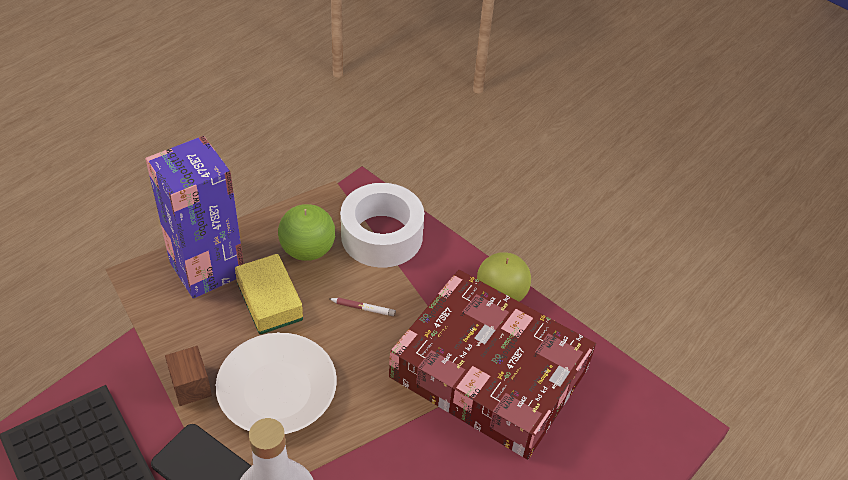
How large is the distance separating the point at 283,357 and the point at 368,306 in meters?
0.132

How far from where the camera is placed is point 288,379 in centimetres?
121.0

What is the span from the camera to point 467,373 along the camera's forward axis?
1.164 metres

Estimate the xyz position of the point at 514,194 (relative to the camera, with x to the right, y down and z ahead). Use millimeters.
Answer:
(220, -111, 2375)

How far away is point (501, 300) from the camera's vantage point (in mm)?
1238

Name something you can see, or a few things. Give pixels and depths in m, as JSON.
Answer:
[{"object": "plate", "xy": [276, 381], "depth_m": 1.208}, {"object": "block", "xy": [188, 375], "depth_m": 1.160}]

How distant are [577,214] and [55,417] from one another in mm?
1464

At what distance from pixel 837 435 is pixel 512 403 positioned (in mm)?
1135

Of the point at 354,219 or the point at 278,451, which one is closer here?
the point at 278,451

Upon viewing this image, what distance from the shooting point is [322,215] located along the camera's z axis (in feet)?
4.289

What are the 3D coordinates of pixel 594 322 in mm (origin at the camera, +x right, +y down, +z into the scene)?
(373, 181, 2135)

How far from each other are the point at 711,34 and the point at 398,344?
199.3 cm

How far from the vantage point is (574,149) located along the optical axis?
2488 mm

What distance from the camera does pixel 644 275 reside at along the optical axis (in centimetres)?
222.9

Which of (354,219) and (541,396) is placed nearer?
(541,396)

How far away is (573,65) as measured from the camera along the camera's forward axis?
8.882 feet

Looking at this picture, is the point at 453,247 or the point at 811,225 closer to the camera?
the point at 453,247

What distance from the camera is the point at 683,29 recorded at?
2839 millimetres
